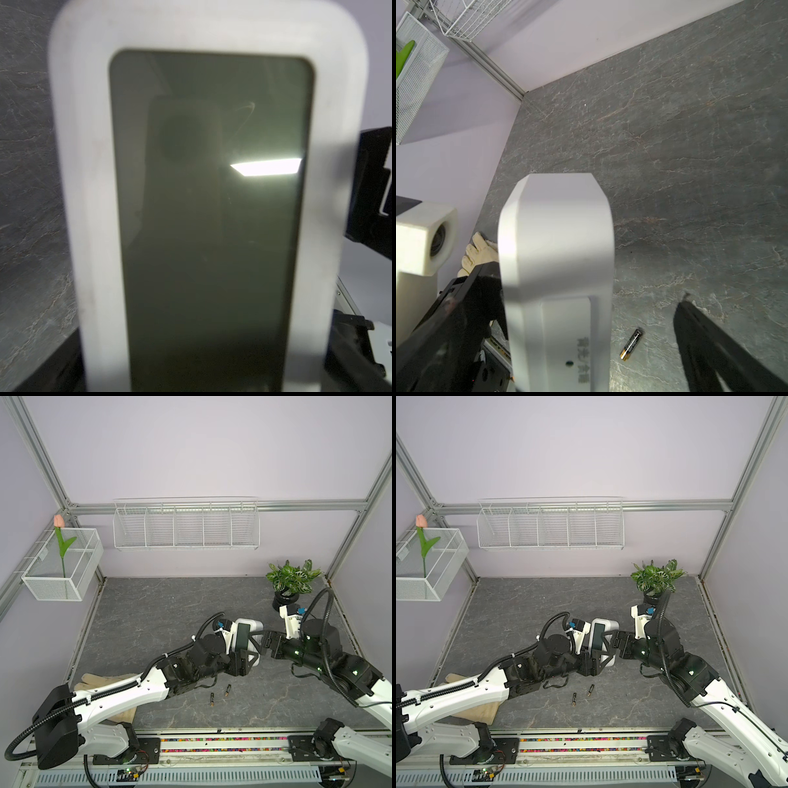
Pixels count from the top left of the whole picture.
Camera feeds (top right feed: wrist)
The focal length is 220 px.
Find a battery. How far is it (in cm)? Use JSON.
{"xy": [631, 343], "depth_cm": 31.4}
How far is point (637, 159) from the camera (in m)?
0.42
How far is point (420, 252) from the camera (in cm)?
9.7
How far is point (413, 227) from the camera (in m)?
0.10
